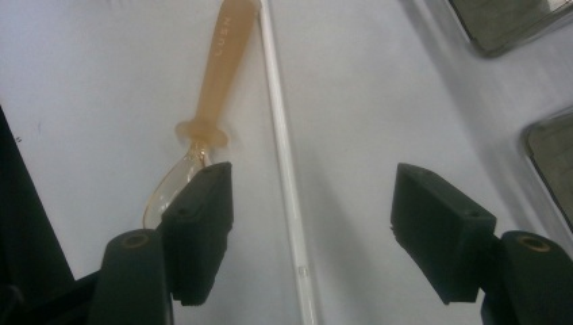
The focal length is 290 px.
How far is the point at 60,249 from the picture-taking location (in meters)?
0.149

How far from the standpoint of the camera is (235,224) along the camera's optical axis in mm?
152

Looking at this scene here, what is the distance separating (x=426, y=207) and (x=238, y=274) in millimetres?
103

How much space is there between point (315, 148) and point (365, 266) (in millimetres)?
66

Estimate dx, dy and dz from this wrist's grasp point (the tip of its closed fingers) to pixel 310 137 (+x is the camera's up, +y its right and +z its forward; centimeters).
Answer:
(2.0, 0.4, 4.4)

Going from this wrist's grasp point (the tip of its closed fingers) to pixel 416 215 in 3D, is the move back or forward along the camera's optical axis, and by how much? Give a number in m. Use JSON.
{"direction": "back", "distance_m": 0.027}

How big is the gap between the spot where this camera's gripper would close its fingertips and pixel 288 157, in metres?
0.043

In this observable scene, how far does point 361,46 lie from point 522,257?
13.1cm

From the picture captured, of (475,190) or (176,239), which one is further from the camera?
(475,190)

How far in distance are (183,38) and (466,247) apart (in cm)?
16.1

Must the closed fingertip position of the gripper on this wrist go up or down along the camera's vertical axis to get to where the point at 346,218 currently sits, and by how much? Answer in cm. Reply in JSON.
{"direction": "down", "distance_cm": 2.3}

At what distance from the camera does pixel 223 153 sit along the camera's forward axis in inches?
6.10

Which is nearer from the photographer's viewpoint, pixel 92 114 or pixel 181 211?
pixel 181 211

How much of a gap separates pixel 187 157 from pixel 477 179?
153 millimetres

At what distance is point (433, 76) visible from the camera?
6.29 inches

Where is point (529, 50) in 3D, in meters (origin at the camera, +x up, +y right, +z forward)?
(0.062, 0.135, 0.162)

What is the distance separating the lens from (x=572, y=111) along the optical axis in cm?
15.5

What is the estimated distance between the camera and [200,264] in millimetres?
70

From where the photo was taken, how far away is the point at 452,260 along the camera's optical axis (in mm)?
71

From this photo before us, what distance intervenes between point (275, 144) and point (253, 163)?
0.050ft

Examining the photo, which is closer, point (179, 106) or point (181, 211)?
point (181, 211)

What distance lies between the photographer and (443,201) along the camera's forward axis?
7.4 centimetres

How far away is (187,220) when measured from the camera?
0.068m

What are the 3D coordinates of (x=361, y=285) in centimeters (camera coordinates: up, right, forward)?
(-6.3, 3.9, 15.0)

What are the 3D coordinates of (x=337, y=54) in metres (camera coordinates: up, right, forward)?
(0.059, 0.028, 0.161)
